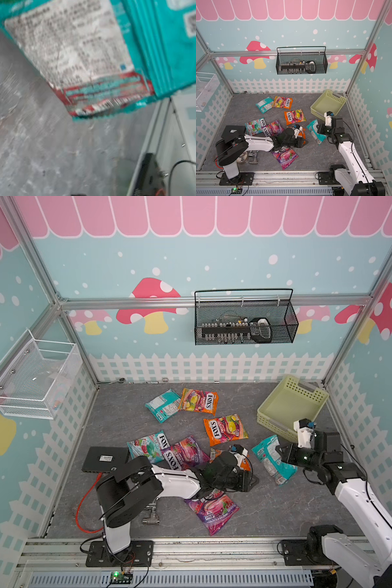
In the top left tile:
The surface at (x=65, y=153) lies at roughly 0.211 m from the camera.
The surface at (x=46, y=154) lies at roughly 0.187 m from the camera.
The depth of the surface at (x=38, y=160) is 0.178 m.
